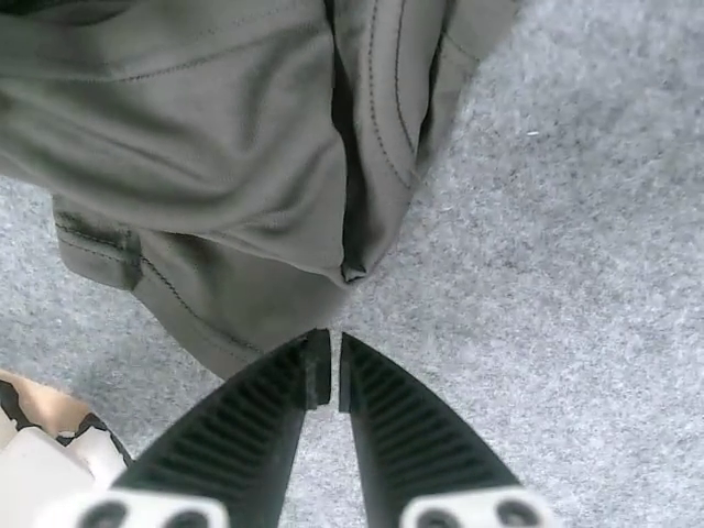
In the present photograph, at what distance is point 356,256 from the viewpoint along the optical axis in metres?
0.17

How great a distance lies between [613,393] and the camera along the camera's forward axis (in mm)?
217

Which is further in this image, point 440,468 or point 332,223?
point 332,223

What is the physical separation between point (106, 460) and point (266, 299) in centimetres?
13.4

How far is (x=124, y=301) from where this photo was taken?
0.21 meters

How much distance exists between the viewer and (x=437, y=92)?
162mm

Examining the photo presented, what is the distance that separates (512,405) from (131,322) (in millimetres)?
172

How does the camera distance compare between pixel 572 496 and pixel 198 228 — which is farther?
pixel 572 496

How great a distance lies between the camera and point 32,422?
255mm

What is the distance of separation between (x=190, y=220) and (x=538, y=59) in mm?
123

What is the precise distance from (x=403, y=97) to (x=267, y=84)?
0.04 metres

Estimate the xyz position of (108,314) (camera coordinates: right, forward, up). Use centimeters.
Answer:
(-11.0, 21.5, -2.1)

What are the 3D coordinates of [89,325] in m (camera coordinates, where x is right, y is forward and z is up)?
(-0.120, 0.218, -0.026)

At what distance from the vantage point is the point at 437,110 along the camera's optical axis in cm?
16.5

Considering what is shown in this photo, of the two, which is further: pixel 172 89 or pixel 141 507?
pixel 172 89

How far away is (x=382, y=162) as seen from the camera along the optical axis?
15.7 centimetres

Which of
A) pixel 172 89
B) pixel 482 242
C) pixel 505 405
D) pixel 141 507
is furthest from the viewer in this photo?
pixel 505 405

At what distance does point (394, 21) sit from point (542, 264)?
0.10 meters

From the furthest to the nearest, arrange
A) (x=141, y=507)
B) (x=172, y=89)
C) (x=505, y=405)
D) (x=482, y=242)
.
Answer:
(x=505, y=405)
(x=482, y=242)
(x=172, y=89)
(x=141, y=507)

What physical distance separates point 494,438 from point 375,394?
149mm

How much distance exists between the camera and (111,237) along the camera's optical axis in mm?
191

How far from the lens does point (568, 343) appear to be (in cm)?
20.7

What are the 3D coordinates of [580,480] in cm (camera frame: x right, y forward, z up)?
(10.6, 24.3, -10.5)
